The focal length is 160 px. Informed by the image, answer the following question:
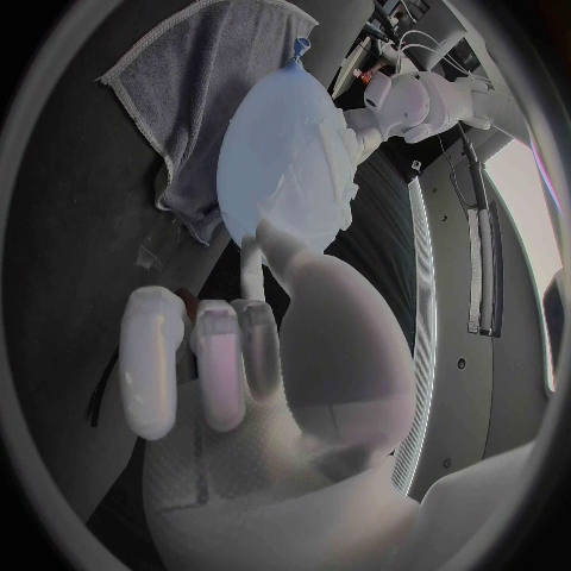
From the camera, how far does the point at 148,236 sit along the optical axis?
0.128m

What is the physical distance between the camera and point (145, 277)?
0.151 metres

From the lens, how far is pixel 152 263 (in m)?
0.154

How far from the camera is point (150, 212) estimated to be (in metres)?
0.118

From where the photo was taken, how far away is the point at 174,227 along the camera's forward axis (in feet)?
0.543

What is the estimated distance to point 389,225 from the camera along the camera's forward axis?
1385mm

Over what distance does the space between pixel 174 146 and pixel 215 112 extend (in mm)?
64

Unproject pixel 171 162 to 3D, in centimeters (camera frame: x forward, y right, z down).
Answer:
(9.1, -8.3, -7.5)

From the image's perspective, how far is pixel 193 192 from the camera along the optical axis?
0.153 m

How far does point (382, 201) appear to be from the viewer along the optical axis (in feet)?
4.747

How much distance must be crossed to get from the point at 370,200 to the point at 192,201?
65.16 inches

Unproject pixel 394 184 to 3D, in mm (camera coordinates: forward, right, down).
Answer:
(1733, 1574, -1111)

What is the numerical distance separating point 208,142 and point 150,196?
7.7 cm

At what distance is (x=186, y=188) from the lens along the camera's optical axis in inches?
5.52

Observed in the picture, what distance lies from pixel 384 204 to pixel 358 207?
53.8cm

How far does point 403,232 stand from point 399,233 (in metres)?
0.150

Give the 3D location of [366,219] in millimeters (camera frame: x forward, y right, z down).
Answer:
(1243, 754, -459)
